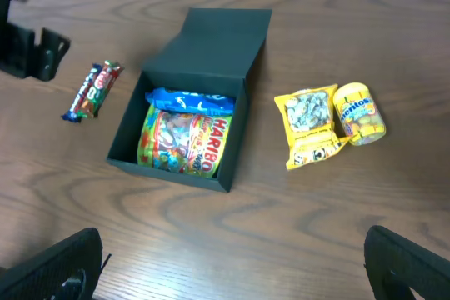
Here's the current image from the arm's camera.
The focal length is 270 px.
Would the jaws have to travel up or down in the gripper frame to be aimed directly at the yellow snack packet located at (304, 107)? Down
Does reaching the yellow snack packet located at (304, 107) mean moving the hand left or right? Right
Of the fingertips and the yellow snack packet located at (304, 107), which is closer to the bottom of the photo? The fingertips
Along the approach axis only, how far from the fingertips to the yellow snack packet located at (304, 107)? 37.5 cm
